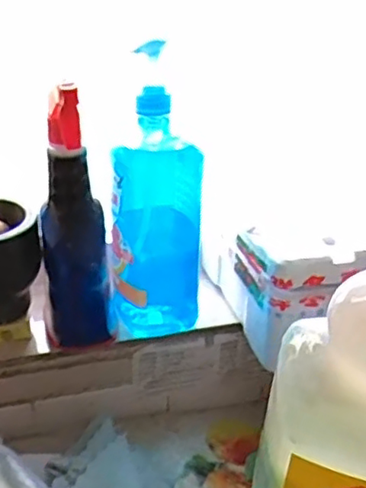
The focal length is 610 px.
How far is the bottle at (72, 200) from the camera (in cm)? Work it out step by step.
Edge pixels: (64, 84), (82, 347)
Actual size ~ 25.1 cm
Apparent size = sqrt((82 - 64)**2 + (347 - 84)**2) = 264 px
Depth = focal length * actual size / apparent size = 610 * 25.1 / 264 = 58.0 cm
